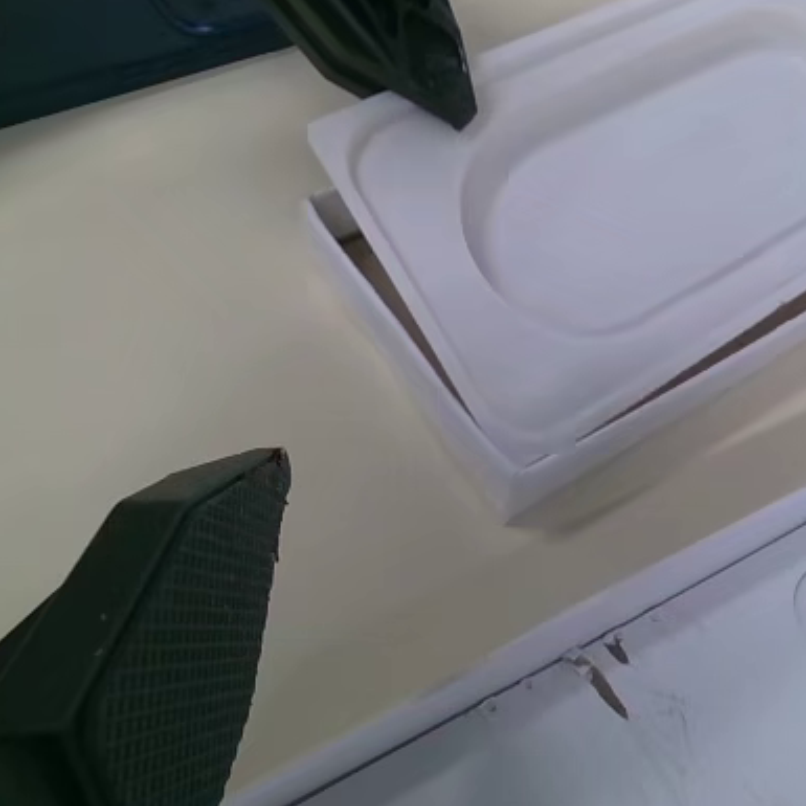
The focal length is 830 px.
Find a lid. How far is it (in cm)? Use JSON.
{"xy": [683, 153], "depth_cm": 20.9}
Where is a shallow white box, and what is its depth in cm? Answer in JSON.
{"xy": [771, 781], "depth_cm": 14.7}
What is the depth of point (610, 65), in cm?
20.2
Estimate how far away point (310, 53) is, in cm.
18.0
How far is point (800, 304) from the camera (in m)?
0.210
